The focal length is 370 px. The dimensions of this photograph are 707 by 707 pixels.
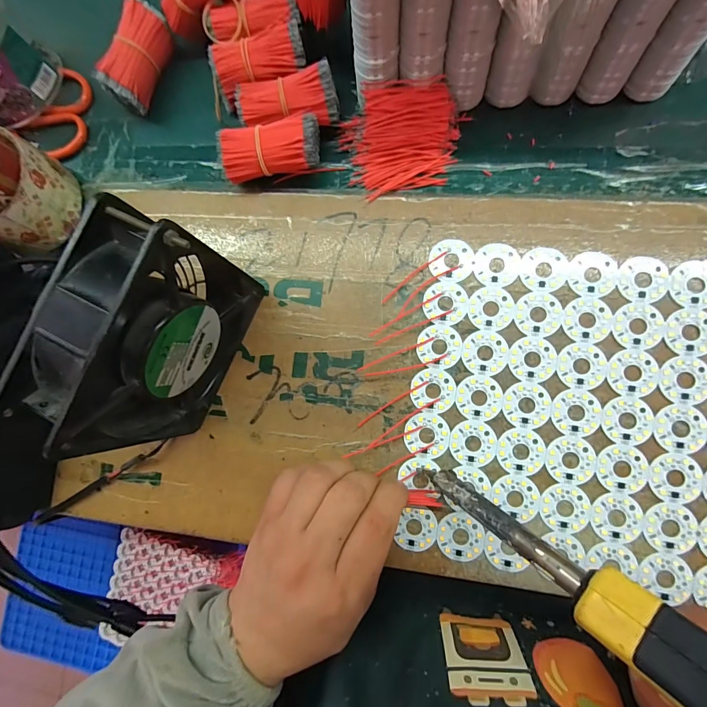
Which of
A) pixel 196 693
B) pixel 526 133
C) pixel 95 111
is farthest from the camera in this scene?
pixel 95 111

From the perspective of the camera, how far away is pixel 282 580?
0.649ft

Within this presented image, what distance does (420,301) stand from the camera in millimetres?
264

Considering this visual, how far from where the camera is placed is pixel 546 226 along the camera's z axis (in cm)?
25.7

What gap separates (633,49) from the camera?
22.7 cm

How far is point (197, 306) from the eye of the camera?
0.705 ft

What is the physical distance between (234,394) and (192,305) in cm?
8.9

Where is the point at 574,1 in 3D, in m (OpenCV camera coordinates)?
(0.121, -0.192, 0.205)

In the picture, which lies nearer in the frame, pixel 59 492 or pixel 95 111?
pixel 59 492

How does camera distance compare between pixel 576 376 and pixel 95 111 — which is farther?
pixel 95 111

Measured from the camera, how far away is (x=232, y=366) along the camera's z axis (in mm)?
280

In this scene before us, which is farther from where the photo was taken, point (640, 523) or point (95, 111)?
point (95, 111)

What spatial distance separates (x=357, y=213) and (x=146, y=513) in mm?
272

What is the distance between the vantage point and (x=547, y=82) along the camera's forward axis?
25.1cm

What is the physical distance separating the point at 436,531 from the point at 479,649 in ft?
0.209

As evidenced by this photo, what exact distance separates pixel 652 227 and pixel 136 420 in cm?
35.6

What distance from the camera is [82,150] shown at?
0.322 meters

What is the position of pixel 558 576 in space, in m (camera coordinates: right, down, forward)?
(0.094, 0.103, 0.171)

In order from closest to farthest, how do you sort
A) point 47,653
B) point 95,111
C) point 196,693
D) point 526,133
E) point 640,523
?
1. point 196,693
2. point 640,523
3. point 526,133
4. point 95,111
5. point 47,653

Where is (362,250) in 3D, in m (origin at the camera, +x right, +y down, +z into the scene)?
(0.007, -0.075, 0.274)

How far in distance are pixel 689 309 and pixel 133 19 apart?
0.441 meters

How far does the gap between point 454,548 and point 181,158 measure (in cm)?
36.0

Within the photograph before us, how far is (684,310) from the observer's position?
239mm
